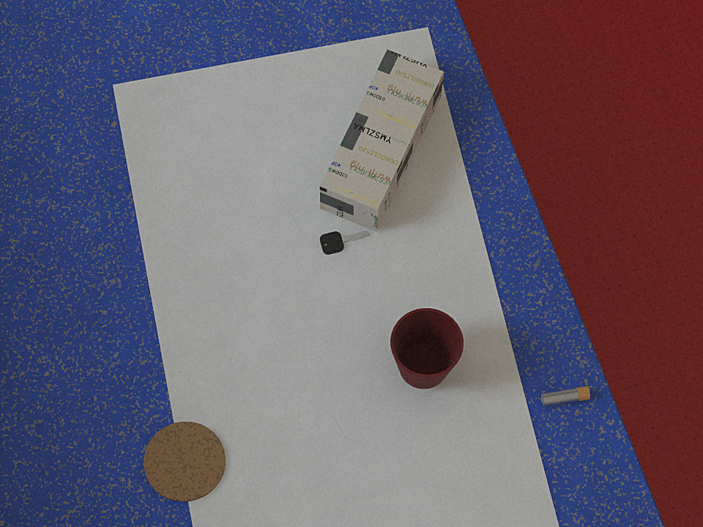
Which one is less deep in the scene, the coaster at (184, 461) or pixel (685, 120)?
The coaster at (184, 461).
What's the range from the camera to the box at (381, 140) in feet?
Around 6.0 feet.
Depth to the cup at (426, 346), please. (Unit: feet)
Around 5.9 feet.
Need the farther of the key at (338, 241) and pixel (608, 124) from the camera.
Pixel (608, 124).
